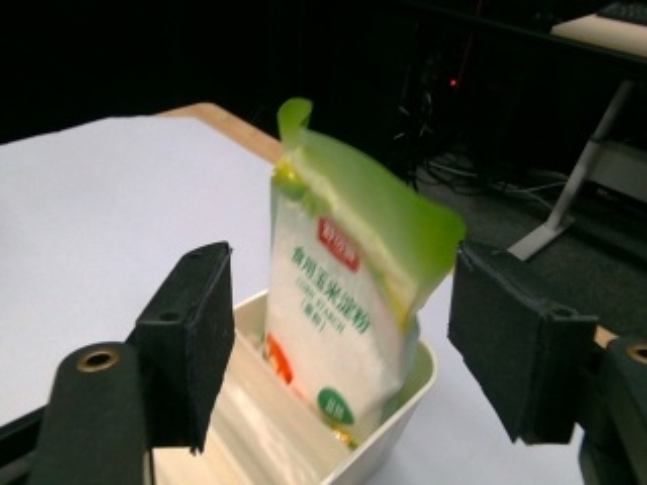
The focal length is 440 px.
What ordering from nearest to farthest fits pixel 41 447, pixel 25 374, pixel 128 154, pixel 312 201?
pixel 41 447, pixel 312 201, pixel 25 374, pixel 128 154

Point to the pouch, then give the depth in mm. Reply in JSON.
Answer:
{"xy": [342, 294], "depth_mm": 237}

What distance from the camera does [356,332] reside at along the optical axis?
0.232m

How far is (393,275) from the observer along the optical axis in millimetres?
193

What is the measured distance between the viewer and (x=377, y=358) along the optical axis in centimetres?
22.1

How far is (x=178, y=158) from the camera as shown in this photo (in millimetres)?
577

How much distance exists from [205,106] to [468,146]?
158.4cm

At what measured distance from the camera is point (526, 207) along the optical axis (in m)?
1.846

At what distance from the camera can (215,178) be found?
54.9cm

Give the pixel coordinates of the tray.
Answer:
(383, 447)

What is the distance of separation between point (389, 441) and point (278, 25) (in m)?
1.491

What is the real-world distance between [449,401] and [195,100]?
4.878 ft

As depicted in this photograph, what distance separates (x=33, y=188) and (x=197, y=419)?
0.532 metres

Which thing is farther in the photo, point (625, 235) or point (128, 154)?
point (625, 235)

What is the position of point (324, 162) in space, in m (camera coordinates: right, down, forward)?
(0.000, -0.041, 0.225)

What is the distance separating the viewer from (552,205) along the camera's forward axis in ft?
6.134

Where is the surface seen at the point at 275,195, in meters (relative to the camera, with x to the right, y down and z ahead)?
(-0.029, -0.029, 0.263)

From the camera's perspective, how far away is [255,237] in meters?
0.468
